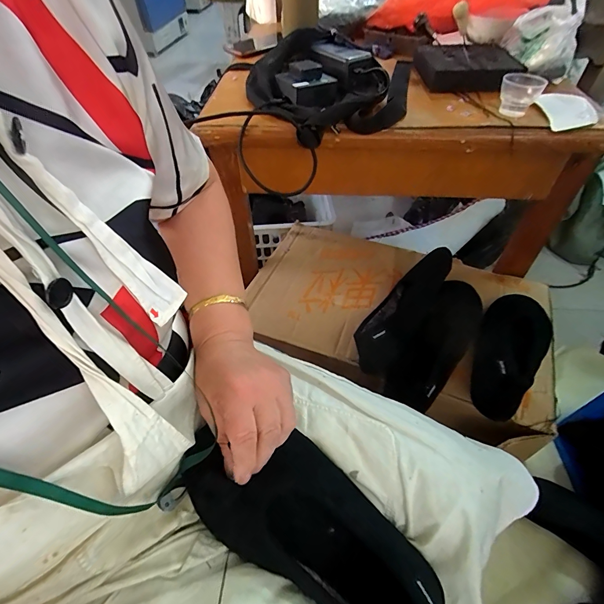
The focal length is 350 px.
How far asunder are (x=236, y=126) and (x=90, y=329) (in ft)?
1.34

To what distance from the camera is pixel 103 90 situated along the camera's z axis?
0.630 ft

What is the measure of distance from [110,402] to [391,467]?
0.25 m

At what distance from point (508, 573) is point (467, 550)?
1.547ft

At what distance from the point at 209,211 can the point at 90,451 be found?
24.1cm

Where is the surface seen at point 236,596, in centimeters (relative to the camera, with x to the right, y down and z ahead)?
(-5.1, 23.1, 27.2)

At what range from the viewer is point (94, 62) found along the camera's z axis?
0.19 m

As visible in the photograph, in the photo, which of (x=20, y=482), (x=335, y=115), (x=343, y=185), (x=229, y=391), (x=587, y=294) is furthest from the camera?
(x=587, y=294)

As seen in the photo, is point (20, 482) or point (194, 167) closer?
point (20, 482)

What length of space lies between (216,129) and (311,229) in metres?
0.34

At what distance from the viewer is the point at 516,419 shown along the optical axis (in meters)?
0.53

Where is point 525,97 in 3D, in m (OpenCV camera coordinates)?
(0.307, -0.280, 0.475)

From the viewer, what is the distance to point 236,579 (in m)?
0.28

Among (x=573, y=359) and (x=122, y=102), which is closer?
(x=122, y=102)

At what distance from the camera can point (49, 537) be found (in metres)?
0.21

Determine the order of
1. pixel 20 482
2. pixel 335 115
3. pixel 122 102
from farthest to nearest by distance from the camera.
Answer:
pixel 335 115 > pixel 122 102 > pixel 20 482

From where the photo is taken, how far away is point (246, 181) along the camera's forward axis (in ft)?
1.89

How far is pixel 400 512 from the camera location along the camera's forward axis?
0.32 metres

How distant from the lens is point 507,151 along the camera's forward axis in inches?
19.49

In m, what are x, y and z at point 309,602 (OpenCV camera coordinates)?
(0.006, 0.253, 0.292)

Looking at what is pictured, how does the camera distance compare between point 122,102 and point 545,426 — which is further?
point 545,426

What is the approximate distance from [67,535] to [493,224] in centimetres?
112.6

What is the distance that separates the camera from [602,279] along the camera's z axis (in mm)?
1098
